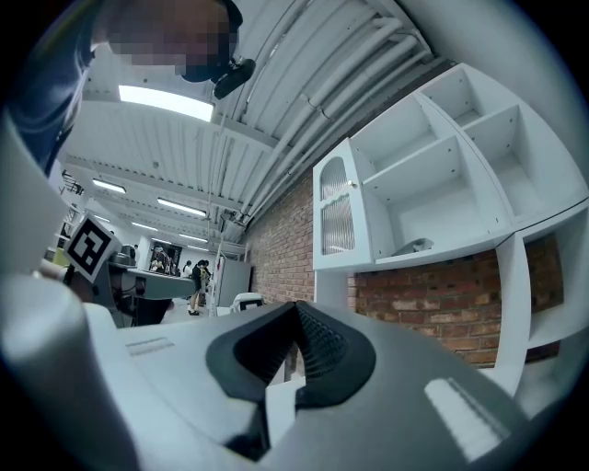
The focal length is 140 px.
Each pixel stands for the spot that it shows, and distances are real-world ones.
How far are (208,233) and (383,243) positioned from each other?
190.85 inches

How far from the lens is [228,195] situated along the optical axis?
9.386ft

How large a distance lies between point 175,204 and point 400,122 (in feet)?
12.766

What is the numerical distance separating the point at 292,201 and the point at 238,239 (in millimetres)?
3425

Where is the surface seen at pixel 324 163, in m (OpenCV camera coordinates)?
(0.158, -0.406, 0.753)

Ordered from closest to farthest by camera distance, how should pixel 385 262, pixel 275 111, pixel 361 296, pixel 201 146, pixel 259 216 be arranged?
pixel 385 262 → pixel 361 296 → pixel 275 111 → pixel 201 146 → pixel 259 216

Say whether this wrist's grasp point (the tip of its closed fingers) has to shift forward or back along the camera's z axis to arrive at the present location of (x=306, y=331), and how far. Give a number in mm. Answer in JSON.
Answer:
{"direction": "back", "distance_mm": 19}

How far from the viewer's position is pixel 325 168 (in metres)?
0.740

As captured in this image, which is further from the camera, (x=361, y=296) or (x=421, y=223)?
(x=361, y=296)

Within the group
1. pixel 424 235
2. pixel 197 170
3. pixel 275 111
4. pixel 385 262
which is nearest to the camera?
pixel 385 262

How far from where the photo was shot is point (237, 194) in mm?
2821

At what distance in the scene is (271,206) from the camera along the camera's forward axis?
96.82 inches

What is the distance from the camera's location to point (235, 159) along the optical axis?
6.345ft

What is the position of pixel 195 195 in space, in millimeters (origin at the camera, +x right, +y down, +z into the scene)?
(-2198, -808, 2563)

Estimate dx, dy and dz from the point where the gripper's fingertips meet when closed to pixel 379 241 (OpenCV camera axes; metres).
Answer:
(0.311, -0.021, 0.362)

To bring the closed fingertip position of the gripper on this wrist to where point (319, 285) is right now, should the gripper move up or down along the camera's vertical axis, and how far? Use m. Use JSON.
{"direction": "down", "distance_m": 0.191}

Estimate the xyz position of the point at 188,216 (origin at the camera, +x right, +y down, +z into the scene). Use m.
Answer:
(-3.400, -0.504, 3.673)

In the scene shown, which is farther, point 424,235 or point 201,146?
point 201,146

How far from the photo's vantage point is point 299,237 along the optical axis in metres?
1.395

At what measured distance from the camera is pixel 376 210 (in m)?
0.531

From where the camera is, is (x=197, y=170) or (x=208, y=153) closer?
(x=208, y=153)

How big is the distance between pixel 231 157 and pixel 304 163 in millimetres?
1187

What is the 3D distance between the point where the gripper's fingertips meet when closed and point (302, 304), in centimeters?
1.3

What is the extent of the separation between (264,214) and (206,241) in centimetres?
303.0

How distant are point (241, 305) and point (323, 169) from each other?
4.299ft

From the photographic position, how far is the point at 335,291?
659 millimetres

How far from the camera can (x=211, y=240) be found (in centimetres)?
424.1
